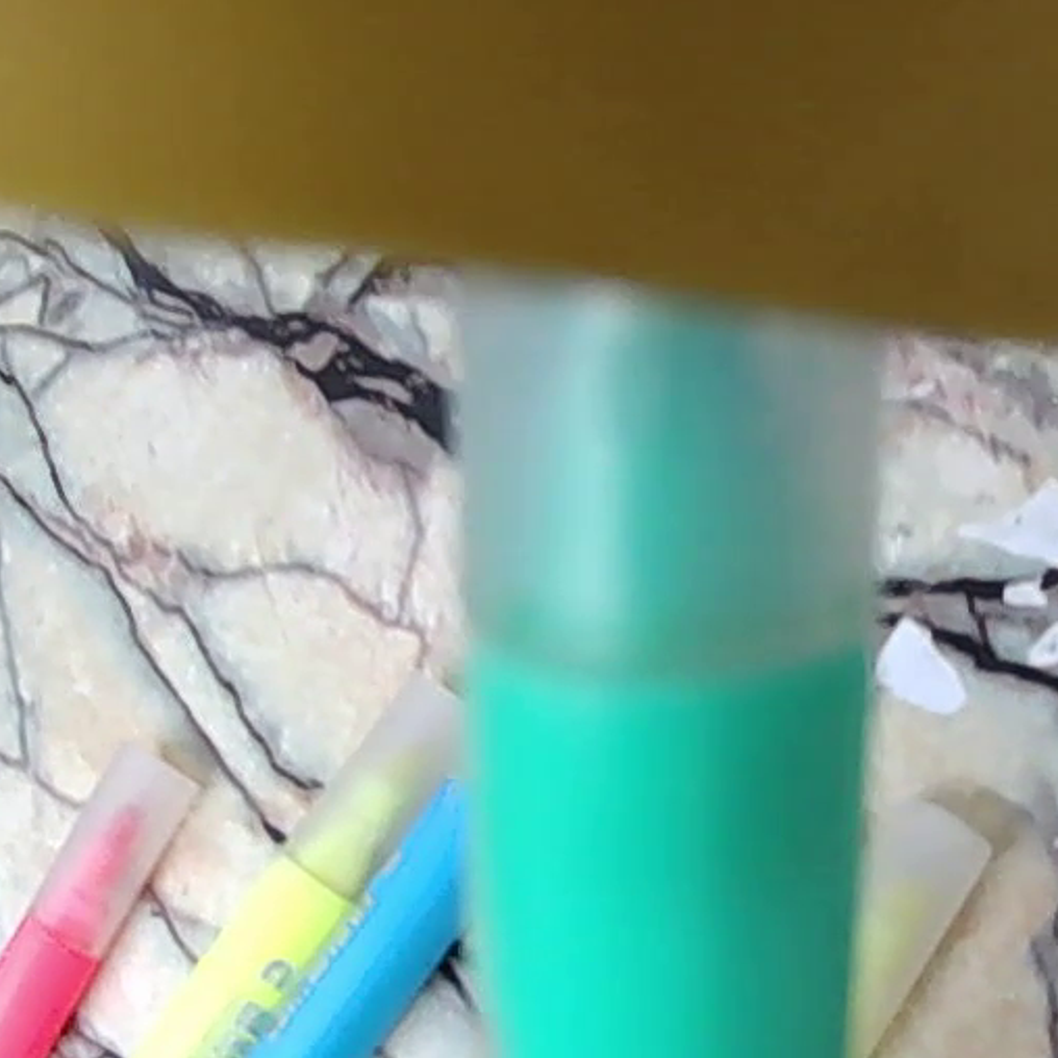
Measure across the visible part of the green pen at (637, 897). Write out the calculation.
Physical span ≈ 1.6 cm
Edge pixels: (469, 897), (856, 899)
Apparent span = sqrt((856 - 469)^2 + (899 - 897)^2) = 387 px
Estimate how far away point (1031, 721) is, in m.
0.20
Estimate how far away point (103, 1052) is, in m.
0.20
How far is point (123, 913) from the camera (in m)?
0.21
